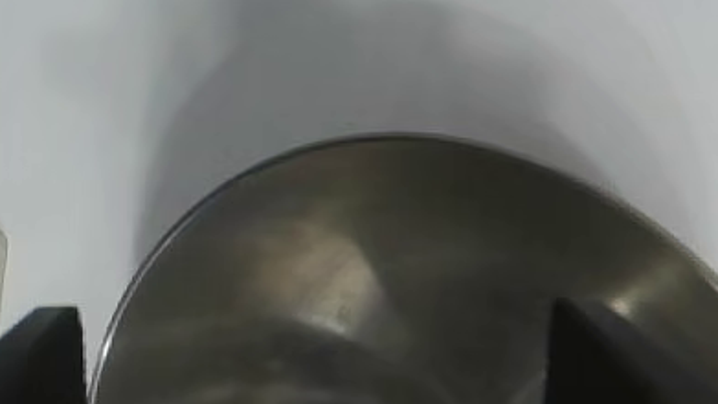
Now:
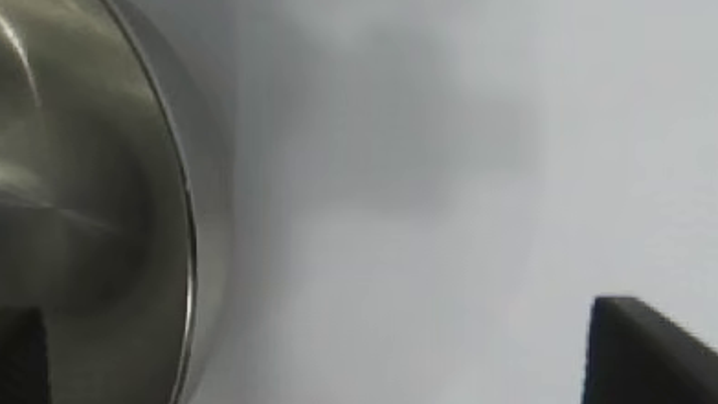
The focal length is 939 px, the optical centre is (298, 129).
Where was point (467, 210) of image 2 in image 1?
out of view
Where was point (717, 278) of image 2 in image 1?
out of view
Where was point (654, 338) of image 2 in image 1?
on the gripper
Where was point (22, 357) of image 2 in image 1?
on the gripper
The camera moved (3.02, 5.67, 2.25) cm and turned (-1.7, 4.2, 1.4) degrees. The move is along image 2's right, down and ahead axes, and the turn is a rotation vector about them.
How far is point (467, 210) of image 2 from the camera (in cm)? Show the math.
Same point in image 1: out of view, so can't triangulate
Depth ≈ 29.3 cm
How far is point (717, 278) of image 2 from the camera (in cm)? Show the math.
Same point in image 1: out of view, so can't triangulate
Depth ≈ 27.0 cm
